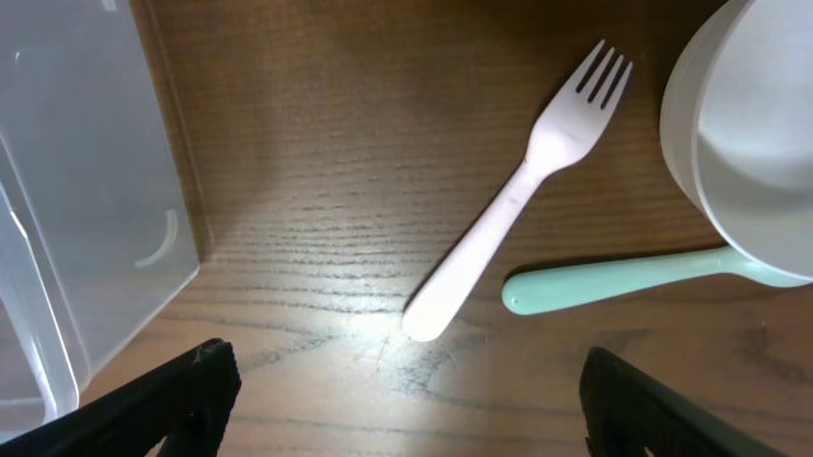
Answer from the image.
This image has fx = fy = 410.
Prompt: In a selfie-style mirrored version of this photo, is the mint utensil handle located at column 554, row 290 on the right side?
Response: no

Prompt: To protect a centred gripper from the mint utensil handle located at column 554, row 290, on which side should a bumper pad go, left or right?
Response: right

